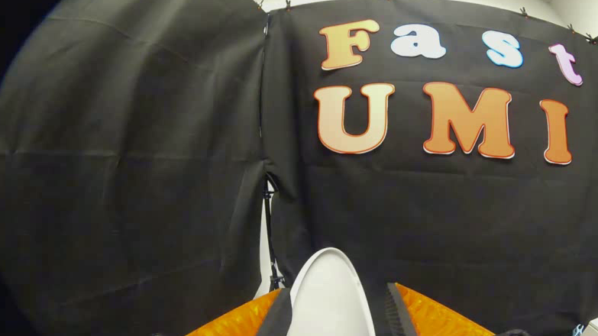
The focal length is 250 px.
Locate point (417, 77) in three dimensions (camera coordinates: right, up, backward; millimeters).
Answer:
(533, 505, -990)

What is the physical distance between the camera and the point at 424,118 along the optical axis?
984mm

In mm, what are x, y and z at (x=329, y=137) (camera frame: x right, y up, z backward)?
(149, 173, -1213)

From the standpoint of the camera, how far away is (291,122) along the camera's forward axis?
52.23 inches

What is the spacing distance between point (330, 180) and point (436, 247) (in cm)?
64.6

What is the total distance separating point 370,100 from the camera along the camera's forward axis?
1108 millimetres

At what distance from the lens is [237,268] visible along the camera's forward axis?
3.796 feet

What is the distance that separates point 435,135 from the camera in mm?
961

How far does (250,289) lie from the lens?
4.133ft

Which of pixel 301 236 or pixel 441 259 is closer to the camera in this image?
pixel 441 259

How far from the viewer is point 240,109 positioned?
1155 millimetres

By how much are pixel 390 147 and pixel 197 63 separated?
940 millimetres

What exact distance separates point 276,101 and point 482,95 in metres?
1.048

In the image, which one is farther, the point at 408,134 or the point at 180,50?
the point at 408,134

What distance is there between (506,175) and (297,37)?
139.6cm

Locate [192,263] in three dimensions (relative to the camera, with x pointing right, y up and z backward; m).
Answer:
(-0.454, -0.423, -0.862)

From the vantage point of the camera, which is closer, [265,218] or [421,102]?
[421,102]

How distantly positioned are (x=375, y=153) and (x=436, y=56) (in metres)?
0.656

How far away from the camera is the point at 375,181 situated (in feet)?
3.635

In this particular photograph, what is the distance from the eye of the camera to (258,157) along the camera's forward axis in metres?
1.332

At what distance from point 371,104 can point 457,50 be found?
566 mm
